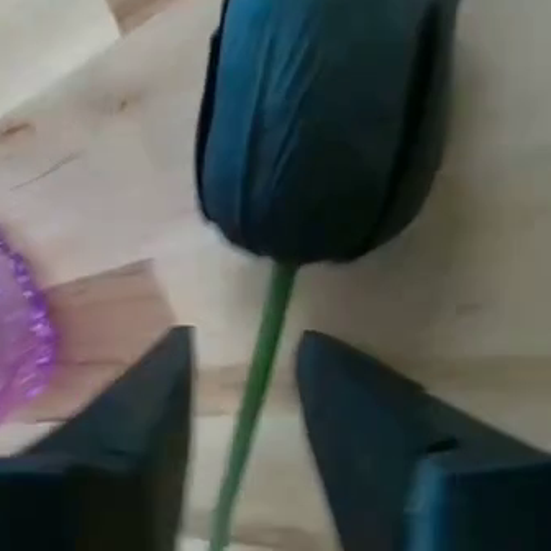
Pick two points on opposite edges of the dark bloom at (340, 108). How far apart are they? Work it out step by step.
Real size ≈ 3.3 cm
Opposite edges: (203, 95), (445, 119)
Size in the image = √((445 - 203)² + (119 - 95)²) = 243 px
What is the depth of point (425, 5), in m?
0.064
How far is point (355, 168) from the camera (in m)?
0.068
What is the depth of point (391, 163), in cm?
6.8
